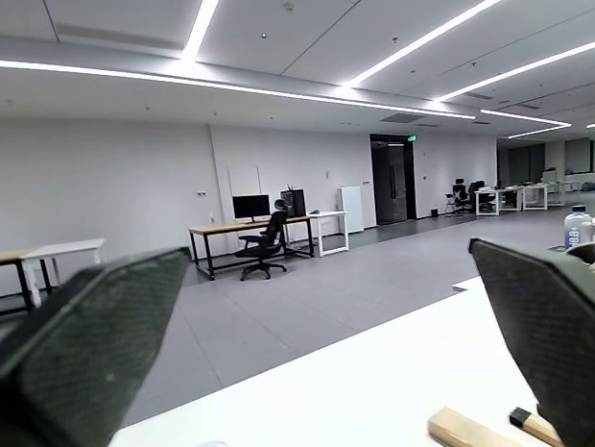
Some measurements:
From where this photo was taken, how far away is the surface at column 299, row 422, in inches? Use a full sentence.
Measured from the camera, the surface at column 299, row 422 is 14 in away.
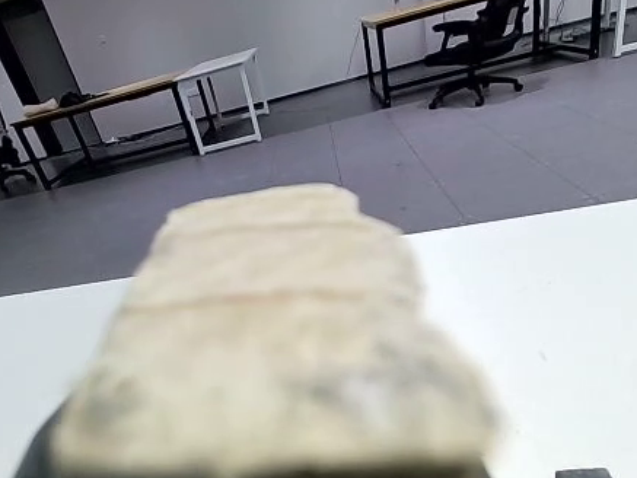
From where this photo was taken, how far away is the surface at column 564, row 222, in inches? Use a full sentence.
Measured from the camera, the surface at column 564, row 222 is 16 in away.
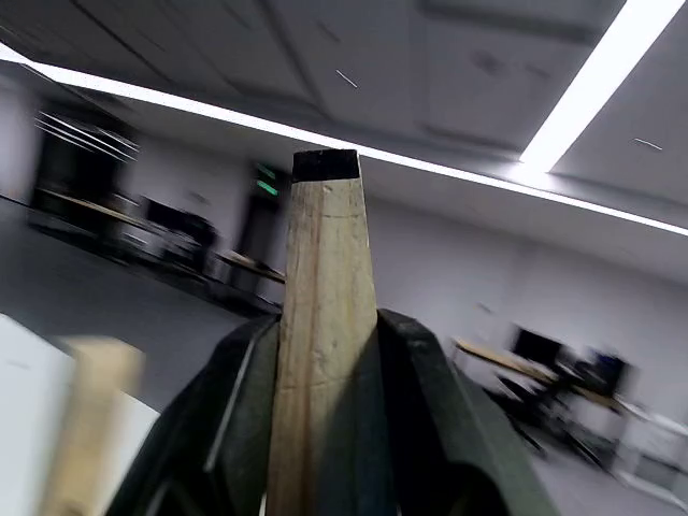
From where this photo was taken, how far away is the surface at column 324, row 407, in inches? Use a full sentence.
Measured from the camera, the surface at column 324, row 407 is 3 in away.
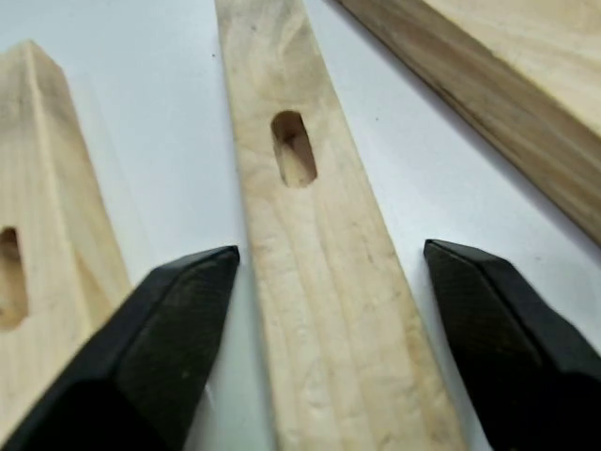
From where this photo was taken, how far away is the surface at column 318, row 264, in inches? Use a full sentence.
Measured from the camera, the surface at column 318, row 264 is 3 in away.
